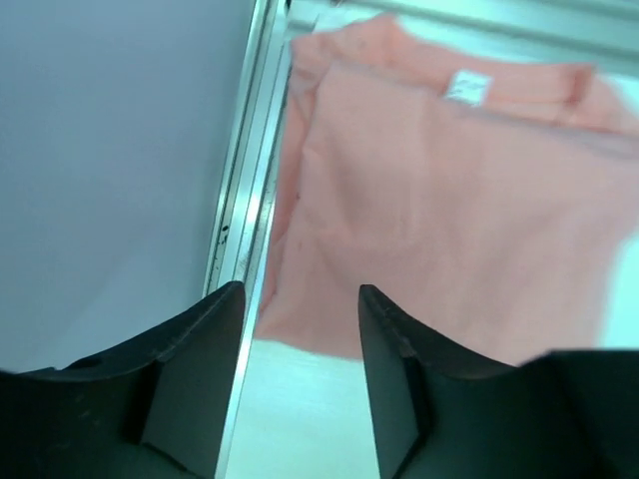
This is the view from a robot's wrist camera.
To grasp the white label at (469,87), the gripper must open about 3.1cm.
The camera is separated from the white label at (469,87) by 30.8cm.
